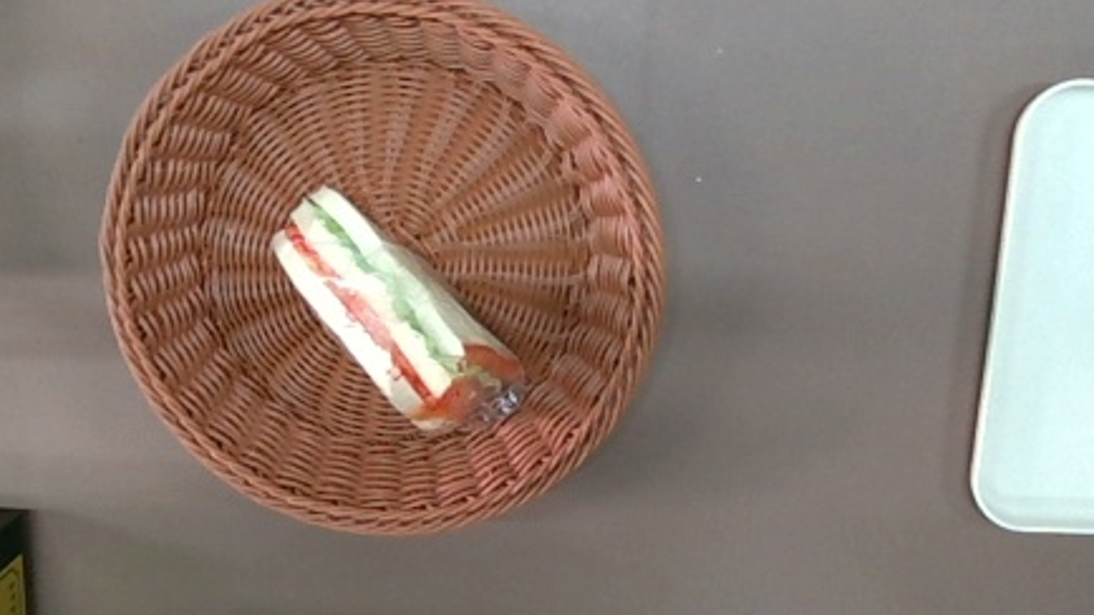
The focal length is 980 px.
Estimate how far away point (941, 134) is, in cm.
54.7
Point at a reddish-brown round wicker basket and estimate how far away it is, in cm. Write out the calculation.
Pixel: (220, 414)
Edge pixels: (102, 259), (661, 259)
Size in the image = 661 - 102 = 559 px
Actual size ≈ 29.3 cm
Distance = focal length × actual size / size in the image = 980 × 29.3 / 559 = 51.4 cm
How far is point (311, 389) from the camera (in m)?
0.571
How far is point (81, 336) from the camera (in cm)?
57.9
